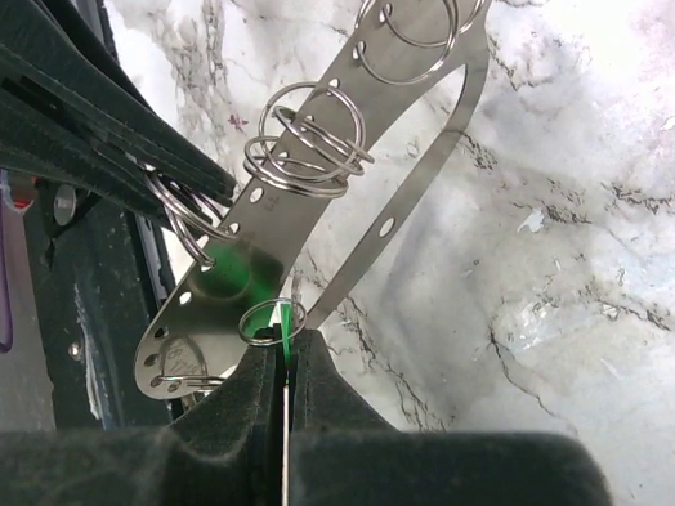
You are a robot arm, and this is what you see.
**Question:** How far does the spot at pixel <571, 139> lie from the point of view of this shot? I need it in meters. Tell me briefly.
**Answer:** 0.160 m from the camera.

**Question:** Could you estimate how far the spot at pixel <278, 269> is from the camera? I need it in meters. Tell me briefly.
**Answer:** Somewhere near 0.132 m.

**Question:** How far off is the spot at pixel <273, 394> from whoever took this picture? I need it in meters. Tell me briefly.
**Answer:** 0.092 m or so.

